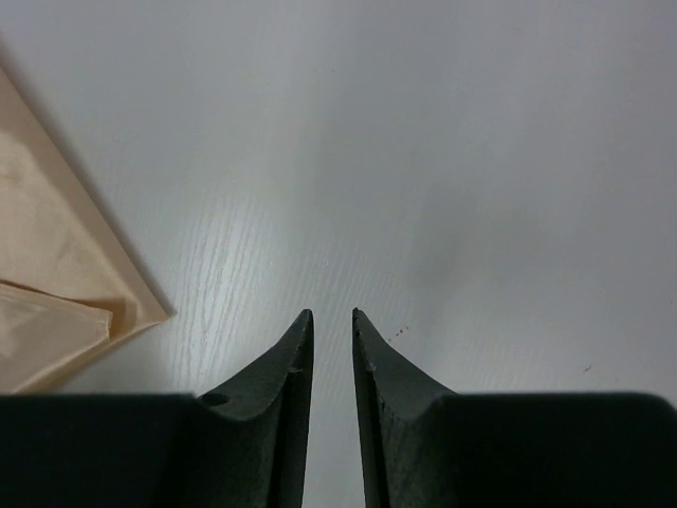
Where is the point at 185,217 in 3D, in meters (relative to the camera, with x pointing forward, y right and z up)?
(0.246, -0.090, 0.022)

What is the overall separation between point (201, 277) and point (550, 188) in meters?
0.204

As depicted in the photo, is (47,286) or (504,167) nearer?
(504,167)

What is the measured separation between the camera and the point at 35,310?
258 mm

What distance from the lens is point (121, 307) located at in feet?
0.828

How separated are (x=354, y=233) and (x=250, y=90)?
0.101m

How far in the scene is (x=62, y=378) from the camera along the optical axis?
0.870 ft

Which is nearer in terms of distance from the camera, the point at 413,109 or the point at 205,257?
the point at 413,109

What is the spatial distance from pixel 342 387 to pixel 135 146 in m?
0.189

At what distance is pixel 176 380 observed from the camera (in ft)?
0.844

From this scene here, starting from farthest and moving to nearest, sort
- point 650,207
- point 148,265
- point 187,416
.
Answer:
point 148,265 > point 650,207 > point 187,416

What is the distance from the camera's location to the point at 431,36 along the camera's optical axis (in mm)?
220

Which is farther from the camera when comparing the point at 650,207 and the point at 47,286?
the point at 47,286

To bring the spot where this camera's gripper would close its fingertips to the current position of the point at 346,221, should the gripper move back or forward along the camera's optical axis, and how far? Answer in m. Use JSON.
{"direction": "forward", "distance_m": 0.086}

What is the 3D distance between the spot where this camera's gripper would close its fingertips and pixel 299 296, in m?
0.096

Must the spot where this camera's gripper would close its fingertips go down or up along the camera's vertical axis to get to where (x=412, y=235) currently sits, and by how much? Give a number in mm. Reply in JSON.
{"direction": "up", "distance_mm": 32}

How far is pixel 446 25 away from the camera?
219mm

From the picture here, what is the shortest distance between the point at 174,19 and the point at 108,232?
0.131 meters

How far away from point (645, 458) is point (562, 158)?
0.729 feet

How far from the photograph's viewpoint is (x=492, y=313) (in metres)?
0.231

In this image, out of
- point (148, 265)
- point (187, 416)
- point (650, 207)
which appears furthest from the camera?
point (148, 265)

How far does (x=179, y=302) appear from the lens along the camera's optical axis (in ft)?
0.826

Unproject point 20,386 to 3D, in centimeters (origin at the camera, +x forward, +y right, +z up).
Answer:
(26.3, -20.3, -8.5)

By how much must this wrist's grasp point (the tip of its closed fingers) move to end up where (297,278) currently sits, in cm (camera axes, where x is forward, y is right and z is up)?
(9.3, -2.1, 0.7)

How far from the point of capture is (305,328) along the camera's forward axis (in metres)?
0.122

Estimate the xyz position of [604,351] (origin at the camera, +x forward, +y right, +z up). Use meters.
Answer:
(0.227, 0.148, -0.054)

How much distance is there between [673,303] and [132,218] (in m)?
0.310
